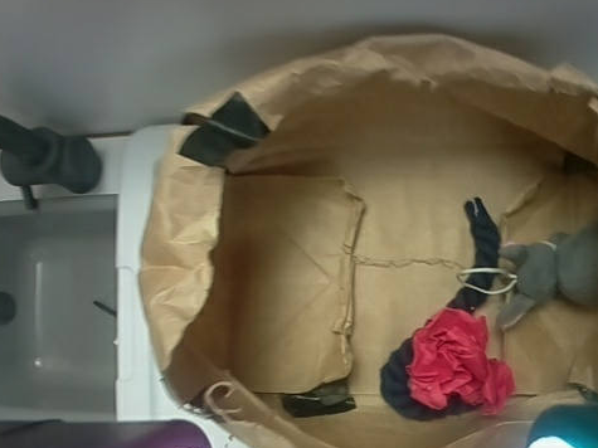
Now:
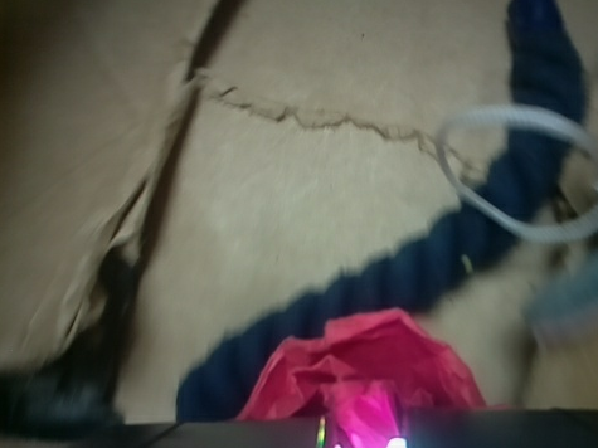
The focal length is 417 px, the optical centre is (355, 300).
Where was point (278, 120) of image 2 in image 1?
[387, 267]
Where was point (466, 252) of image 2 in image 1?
[471, 305]
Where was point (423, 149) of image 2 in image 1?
[444, 265]
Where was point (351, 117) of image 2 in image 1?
[414, 259]
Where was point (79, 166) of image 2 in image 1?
[312, 301]
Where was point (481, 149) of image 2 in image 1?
[466, 260]
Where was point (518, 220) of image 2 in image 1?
[486, 290]
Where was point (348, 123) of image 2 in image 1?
[413, 262]
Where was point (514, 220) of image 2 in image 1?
[484, 290]
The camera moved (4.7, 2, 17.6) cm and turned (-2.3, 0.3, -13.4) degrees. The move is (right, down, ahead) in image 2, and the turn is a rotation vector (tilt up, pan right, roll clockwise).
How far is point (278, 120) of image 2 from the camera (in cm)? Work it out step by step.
Match in image 1: (387, 267)
Lens distortion: small
Without the rotation = (387, 267) rotated by (2.3, -0.3, 13.4) degrees = (394, 258)
Parallax in y = 258 - 120 = 138 px
Pixels from centre = 258 - 300 = -42 px
Depth = (focal length · move down - pixels from centre · move ahead) / parallax = (417 · 2 - (-42) · 17.6) / 138 = (834 - (-739.2)) / 138 = 1573.2 / 138 = 11.4 cm
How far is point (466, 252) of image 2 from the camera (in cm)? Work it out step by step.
Match in image 1: (471, 305)
Lens distortion: small
Without the rotation = (471, 305) rotated by (2.3, -0.3, 13.4) degrees = (466, 315)
Parallax in y = 315 - 252 = 63 px
Pixels from centre = 315 - 300 = 15 px
Depth = (focal length · move down - pixels from centre · move ahead) / parallax = (417 · 2 - 15 · 17.6) / 63 = (834 - 264) / 63 = 570 / 63 = 9.0 cm
